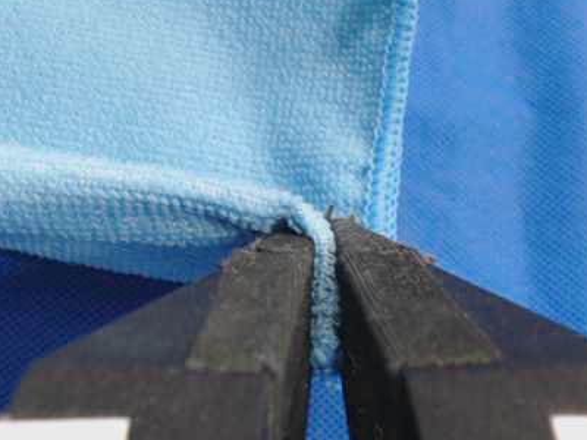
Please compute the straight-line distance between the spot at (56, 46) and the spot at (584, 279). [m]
0.124 m
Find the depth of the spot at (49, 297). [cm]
18.3 cm
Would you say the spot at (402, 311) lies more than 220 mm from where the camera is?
No
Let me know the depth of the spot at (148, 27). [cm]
18.8 cm
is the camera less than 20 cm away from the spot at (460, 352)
Yes
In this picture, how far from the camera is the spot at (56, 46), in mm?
187 mm
